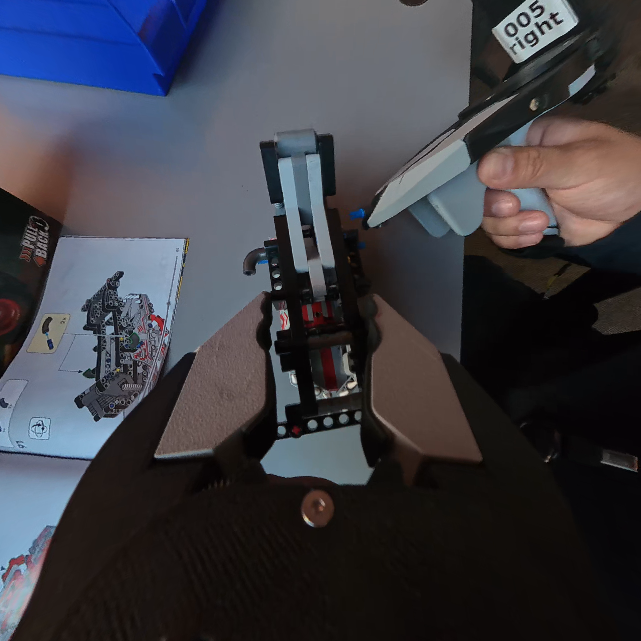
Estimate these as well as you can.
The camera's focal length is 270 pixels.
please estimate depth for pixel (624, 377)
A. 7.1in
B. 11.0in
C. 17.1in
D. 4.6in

A

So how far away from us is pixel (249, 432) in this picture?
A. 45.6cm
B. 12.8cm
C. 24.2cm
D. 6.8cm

D

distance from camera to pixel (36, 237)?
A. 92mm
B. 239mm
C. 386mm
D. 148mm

B

